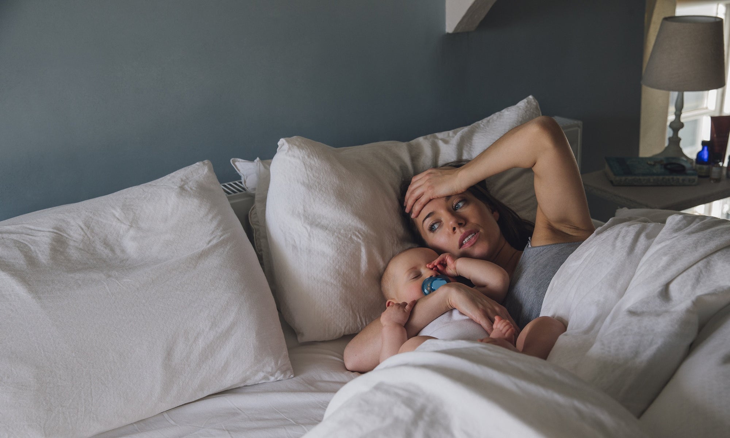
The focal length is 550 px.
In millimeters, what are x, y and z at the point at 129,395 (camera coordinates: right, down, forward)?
(-420, 314, 979)

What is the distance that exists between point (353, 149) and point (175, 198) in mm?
498

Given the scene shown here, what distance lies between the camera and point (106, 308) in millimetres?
1013

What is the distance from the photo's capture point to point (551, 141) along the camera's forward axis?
125cm

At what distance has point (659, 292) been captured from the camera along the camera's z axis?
2.87 feet

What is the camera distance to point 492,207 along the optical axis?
143 centimetres

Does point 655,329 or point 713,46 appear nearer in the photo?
point 655,329

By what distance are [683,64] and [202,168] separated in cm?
174

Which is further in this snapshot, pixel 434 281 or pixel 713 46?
pixel 713 46

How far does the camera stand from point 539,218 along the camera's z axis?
1.32m

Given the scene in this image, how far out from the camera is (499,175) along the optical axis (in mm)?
1551

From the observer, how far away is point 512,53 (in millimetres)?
2000

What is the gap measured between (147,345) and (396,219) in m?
0.65

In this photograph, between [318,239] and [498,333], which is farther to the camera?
[318,239]

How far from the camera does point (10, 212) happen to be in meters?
1.32

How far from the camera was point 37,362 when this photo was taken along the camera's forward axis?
933 mm

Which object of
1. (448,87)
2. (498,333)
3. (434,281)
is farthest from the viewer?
(448,87)

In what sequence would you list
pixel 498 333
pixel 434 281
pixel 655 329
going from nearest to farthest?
1. pixel 655 329
2. pixel 498 333
3. pixel 434 281

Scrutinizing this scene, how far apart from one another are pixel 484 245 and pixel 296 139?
1.70 feet

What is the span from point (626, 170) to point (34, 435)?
6.26 feet

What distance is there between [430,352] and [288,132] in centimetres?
108

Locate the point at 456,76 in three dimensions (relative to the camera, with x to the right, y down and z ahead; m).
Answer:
(0.32, -0.49, 1.90)

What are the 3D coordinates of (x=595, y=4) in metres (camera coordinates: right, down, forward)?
(0.90, -0.84, 2.14)
